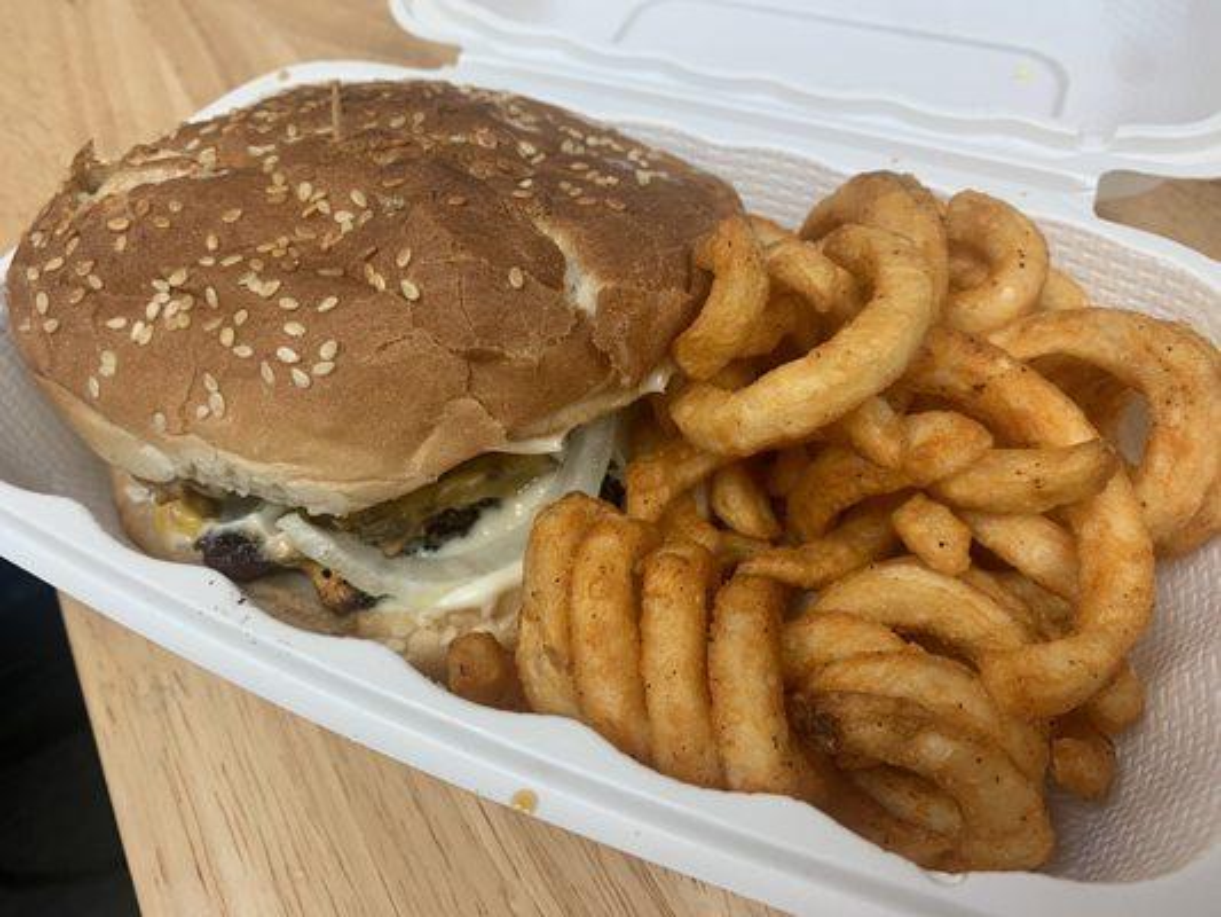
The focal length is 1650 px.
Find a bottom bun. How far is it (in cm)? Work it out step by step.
Position in the image: (308, 606)
Edge pixels: (120, 519), (509, 647)
Size in the image = √((509 − 120)² + (647 − 519)²) = 410 px
True size ≈ 6.6 cm
Distance = focal length × true size ÷ size in the image = 1650 × 6.6 ÷ 410 = 26.6 cm
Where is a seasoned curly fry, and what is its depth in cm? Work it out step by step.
Position in the image: (828, 361)
Edge pixels: (711, 450), (926, 269)
Size in the image = √((926 − 711)² + (450 − 269)²) = 281 px
True size ≈ 4.1 cm
Distance = focal length × true size ÷ size in the image = 1650 × 4.1 ÷ 281 = 24.1 cm
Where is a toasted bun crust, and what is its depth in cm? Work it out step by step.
Position in the image: (353, 290)
Edge pixels: (17, 338), (738, 207)
Size in the image = √((738 − 17)² + (338 − 207)²) = 733 px
True size ≈ 11.3 cm
Distance = focal length × true size ÷ size in the image = 1650 × 11.3 ÷ 733 = 25.4 cm
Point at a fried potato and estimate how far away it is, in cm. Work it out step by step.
Position in the image: (1089, 523)
Edge pixels: (988, 345), (1103, 684)
Size in the image = √((1103 − 988)² + (684 − 345)²) = 358 px
True size ≈ 5.1 cm
Distance = focal length × true size ÷ size in the image = 1650 × 5.1 ÷ 358 = 23.5 cm
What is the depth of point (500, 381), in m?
0.247
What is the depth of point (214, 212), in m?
0.261
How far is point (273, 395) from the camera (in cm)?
24.3
